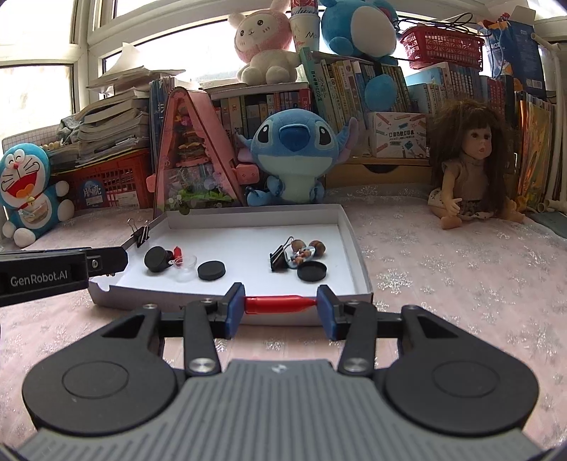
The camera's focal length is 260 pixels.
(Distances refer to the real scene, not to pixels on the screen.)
Distance (the point at (66, 153), the point at (397, 243)) - 73 cm
depth order the point at (142, 111) vs the point at (185, 106) - farther - The point at (142, 111)
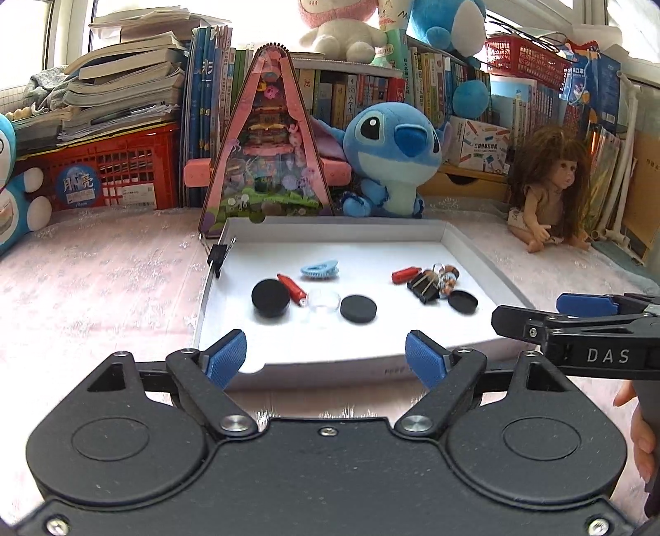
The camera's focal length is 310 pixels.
Distance (the point at (235, 145), the point at (361, 336)) - 25 cm
depth order the point at (235, 145) vs the point at (498, 208) - farther - The point at (498, 208)
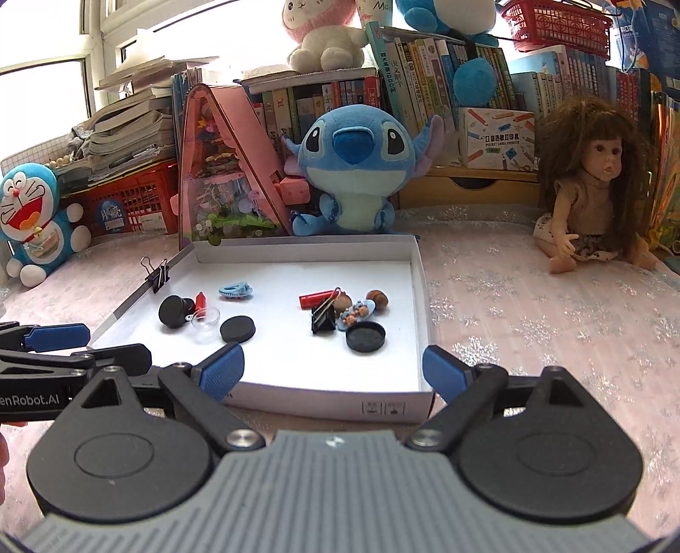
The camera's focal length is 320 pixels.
Distance (the point at (359, 374), the point at (94, 236)) - 65 cm
depth order the point at (114, 247) vs the point at (367, 332) - farther - The point at (114, 247)
